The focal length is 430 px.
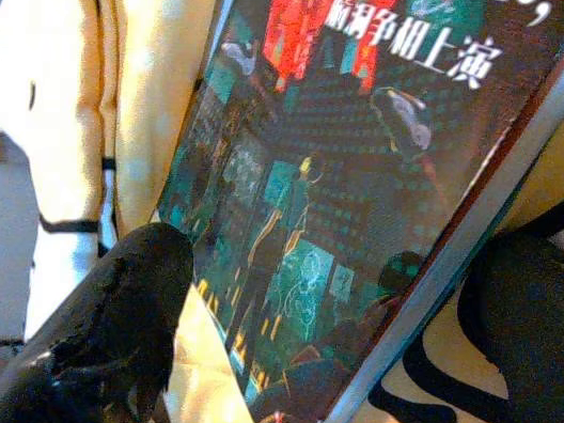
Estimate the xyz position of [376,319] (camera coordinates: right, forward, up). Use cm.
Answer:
(2.0, 9.0, -2.2)

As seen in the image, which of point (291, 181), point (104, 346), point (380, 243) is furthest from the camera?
point (291, 181)

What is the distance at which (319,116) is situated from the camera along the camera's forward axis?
116mm

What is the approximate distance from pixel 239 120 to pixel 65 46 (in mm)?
103

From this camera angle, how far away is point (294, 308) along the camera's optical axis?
4.60 inches

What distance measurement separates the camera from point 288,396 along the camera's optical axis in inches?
4.55

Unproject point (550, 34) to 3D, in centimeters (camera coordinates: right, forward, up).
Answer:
(4.2, 6.6, 2.7)

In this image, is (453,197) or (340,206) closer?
(453,197)

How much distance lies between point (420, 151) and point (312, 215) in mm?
38

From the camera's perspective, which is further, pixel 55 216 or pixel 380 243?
pixel 55 216

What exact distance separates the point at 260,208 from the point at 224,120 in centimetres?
4.9

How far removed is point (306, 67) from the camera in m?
0.125

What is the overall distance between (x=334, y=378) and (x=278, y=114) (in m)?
0.079

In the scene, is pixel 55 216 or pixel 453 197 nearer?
pixel 453 197

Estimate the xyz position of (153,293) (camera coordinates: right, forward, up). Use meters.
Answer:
(-0.022, 0.077, -0.014)

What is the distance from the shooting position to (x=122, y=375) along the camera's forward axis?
0.064m

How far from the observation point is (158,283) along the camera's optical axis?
0.264 ft

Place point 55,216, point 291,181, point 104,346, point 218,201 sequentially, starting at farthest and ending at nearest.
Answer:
point 55,216
point 218,201
point 291,181
point 104,346

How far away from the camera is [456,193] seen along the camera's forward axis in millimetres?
77

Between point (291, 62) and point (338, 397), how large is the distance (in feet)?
0.309

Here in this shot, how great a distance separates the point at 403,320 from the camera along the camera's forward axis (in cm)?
9.0

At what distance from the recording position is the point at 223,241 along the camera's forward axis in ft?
0.528
